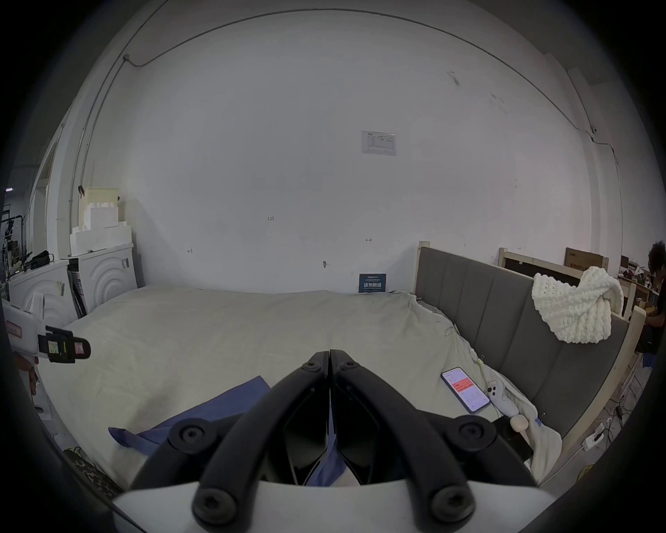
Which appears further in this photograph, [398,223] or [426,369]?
[398,223]

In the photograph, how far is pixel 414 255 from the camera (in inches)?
48.58

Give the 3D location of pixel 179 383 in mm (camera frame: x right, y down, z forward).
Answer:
(-435, 329, 380)

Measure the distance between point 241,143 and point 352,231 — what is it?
0.95m

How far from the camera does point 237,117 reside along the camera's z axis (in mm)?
992

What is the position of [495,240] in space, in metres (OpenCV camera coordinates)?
(1.310, -0.217, 1.229)

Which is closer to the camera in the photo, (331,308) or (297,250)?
(331,308)

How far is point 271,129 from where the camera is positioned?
3.384ft

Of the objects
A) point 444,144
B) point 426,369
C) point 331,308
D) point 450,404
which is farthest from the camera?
point 444,144

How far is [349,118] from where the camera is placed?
1032 mm

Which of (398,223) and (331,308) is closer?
(331,308)

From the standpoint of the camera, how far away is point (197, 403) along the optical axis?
33.8 cm

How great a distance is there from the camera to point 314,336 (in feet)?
2.34

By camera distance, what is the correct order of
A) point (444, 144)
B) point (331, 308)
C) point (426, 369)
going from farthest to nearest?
1. point (444, 144)
2. point (331, 308)
3. point (426, 369)

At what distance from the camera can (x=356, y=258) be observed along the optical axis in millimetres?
1226

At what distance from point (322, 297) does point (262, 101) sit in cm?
137.9

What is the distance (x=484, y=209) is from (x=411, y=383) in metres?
1.41

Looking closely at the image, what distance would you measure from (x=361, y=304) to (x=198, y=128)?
1662 millimetres

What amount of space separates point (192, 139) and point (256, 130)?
20.98 inches

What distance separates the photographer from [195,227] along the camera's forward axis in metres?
1.14

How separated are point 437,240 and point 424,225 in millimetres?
145

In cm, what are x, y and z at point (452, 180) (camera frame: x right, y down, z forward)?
(83.0, -60.2, 113.2)

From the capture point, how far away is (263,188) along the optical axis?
1116mm
